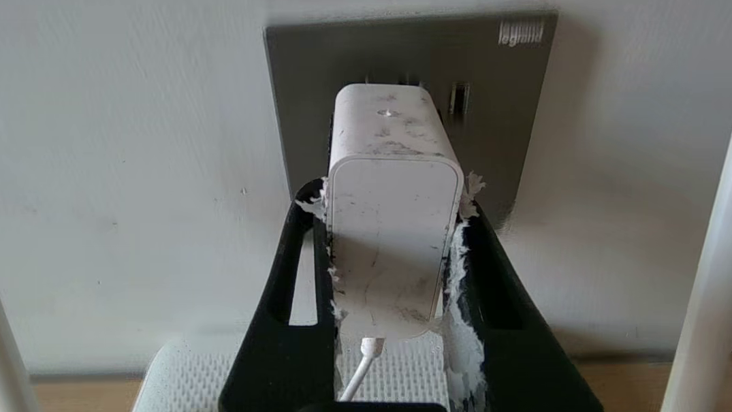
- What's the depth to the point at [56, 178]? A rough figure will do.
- around 7 in
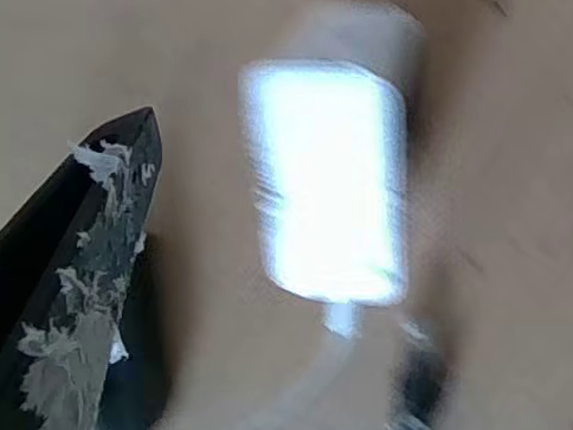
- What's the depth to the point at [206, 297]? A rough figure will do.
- around 9 in
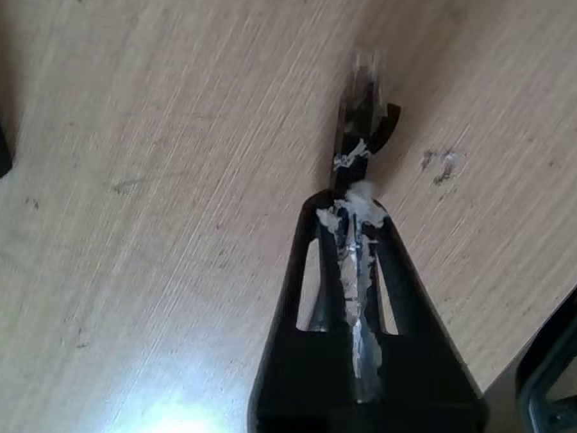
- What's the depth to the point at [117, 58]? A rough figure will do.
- around 4 in
